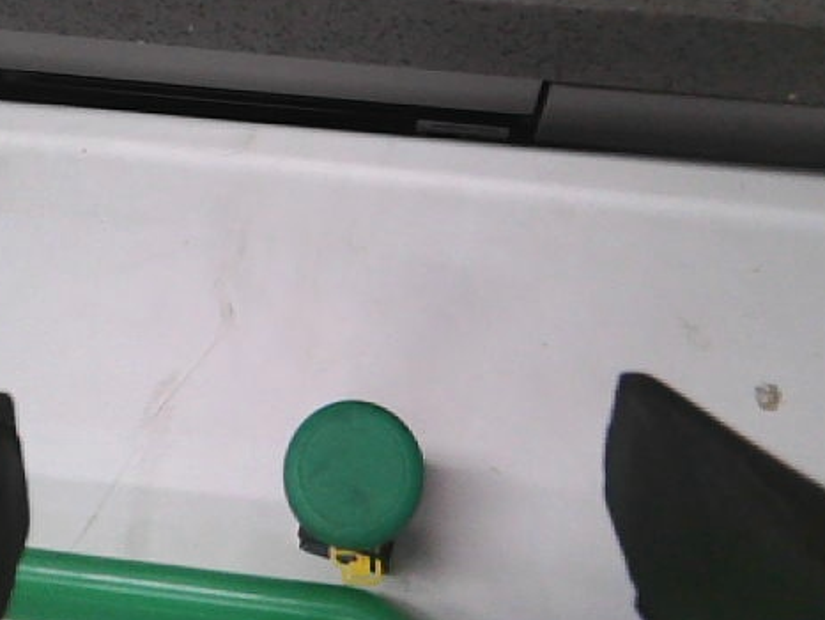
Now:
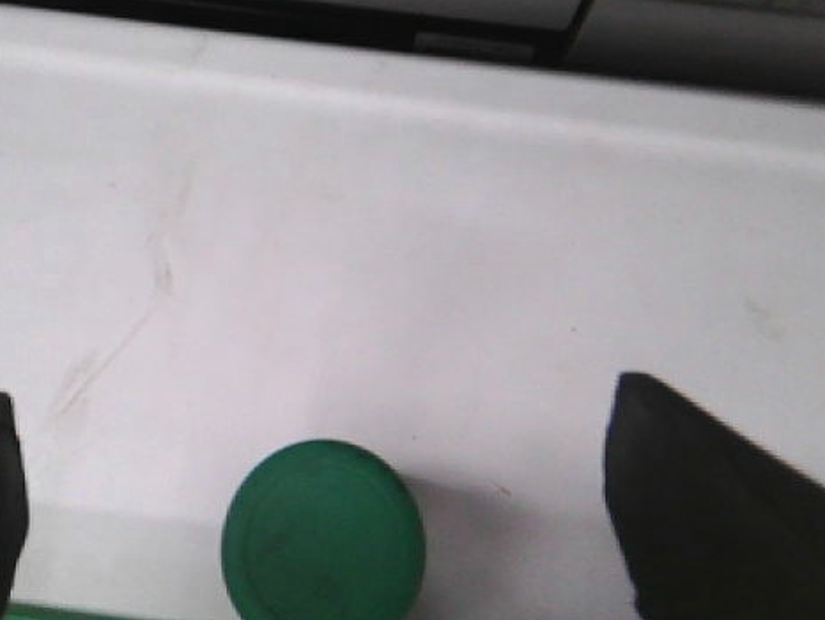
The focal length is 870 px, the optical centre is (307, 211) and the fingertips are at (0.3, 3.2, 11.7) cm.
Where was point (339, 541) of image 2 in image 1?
[364, 465]
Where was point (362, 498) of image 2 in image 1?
[379, 436]
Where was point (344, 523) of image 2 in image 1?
[367, 453]
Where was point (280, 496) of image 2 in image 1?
[322, 437]
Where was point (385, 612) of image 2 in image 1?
[398, 511]
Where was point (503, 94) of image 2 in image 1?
[486, 166]
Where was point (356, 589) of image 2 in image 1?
[377, 495]
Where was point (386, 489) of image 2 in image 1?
[397, 431]
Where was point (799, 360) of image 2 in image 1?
[722, 364]
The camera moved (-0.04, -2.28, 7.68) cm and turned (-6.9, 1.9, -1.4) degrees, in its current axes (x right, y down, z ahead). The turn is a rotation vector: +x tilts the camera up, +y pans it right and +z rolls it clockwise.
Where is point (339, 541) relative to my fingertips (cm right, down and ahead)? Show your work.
In image 1: (364, 465)
Lens distortion: small
Corrected for the turn = (364, 465) rotated by (6.9, -1.9, 1.4) degrees = (329, 355)
Disparity in y = 355 - 541 = -186 px
Pixels from centre = 355 - 211 = 144 px
Depth = (focal length × move down - pixels from centre × move ahead) / disparity = (870 × (-2.28) - 144 × 7.68) / (-186) = (-1983.6 - 1105.92) / (-186) = -3089.52 / (-186) = 16.6 cm
Right of the camera = (x - centre x) × depth / focal length = (339 - 307) × 16.6 / 870 = 0.6 cm
Down from the camera = (y - centre y) × depth / focal length = (541 - 211) × 16.6 / 870 = 6.3 cm
From the fingertips = (right, down, depth) - fingertips = (0.6, 6.3, 16.6) - (0.3, 3.2, 11.7) = (0.3, 3.1, 4.9) cm
Between the fingers? no
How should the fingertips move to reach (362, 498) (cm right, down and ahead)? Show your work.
In image 1: (379, 436)
Lens distortion: small
Corrected for the turn = (379, 436) rotated by (6.9, -1.9, 1.4) degrees = (345, 328)
Disparity in y = 328 - 498 = -170 px
Pixels from centre = 328 - 211 = 117 px
Depth = (focal length × move down - pixels from centre × move ahead) / disparity = (870 × (-2.28) - 117 × 7.68) / (-170) = (-1983.6 - 898.56) / (-170) = -2882.16 / (-170) = 17.0 cm
Right of the camera = (x - centre x) × depth / focal length = (362 - 307) × 17.0 / 870 = 1.1 cm
Down from the camera = (y - centre y) × depth / focal length = (498 - 211) × 17.0 / 870 = 5.6 cm
From the fingertips = (right, down, depth) - fingertips = (1.1, 5.6, 17.0) - (0.3, 3.2, 11.7) = (0.8, 2.4, 5.3) cm
Between the fingers? no
